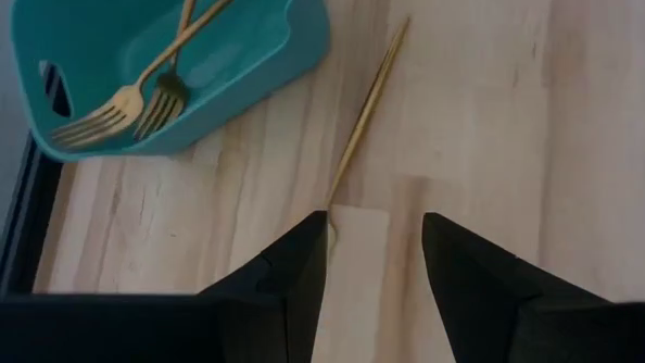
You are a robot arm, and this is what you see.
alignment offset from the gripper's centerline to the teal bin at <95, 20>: left: 21.3 cm / up: 7.4 cm
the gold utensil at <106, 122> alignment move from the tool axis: left: 17.4 cm / up: 0.6 cm
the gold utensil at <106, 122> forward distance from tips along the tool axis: 13.5 cm
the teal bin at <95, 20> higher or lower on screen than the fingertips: higher
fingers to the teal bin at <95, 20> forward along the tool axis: 20.4 cm
